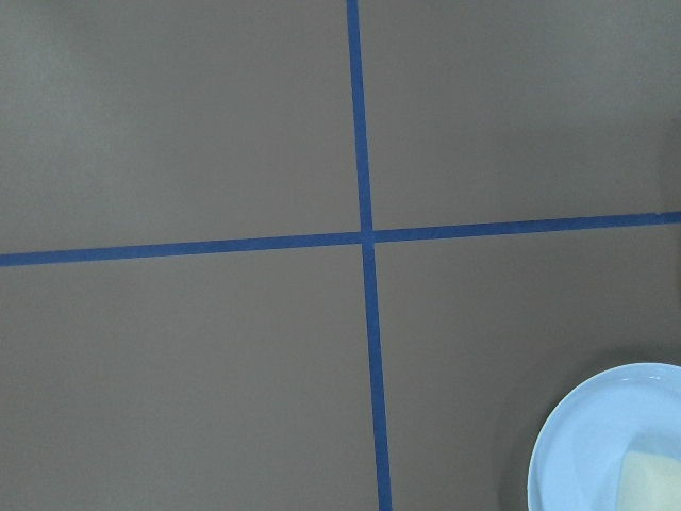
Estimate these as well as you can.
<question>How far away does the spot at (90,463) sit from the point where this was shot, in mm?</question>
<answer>~372 mm</answer>
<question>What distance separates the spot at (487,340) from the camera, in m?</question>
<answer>~0.382 m</answer>
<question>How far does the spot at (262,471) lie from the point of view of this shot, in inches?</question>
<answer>~14.6 in</answer>
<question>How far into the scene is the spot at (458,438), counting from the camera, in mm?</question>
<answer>~372 mm</answer>
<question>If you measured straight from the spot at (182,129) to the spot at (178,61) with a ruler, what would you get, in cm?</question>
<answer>~6.0 cm</answer>
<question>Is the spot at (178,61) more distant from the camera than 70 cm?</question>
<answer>no</answer>
